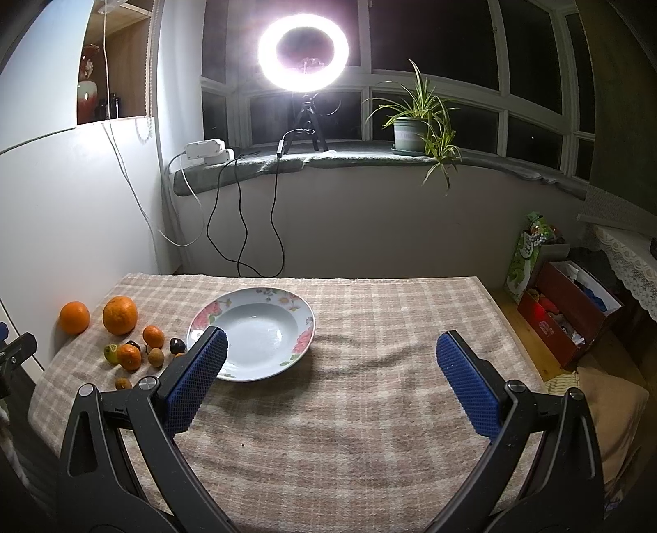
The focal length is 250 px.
* **pixel 178,135 distance from lens:** 27.1 inches
* **distance from camera to the potted plant near 410,131:** 24.6 inches
* **range to the plate near 301,312:** 13.7 inches
* **range to pixel 414,453:** 7.2 inches
* **farther object (pixel 385,332 | pixel 346,293):** pixel 346,293
* **farther from viewpoint pixel 403,225 vs pixel 201,296:** pixel 403,225
* **dist pixel 201,296 to the potted plant near 410,131:** 26.2 inches
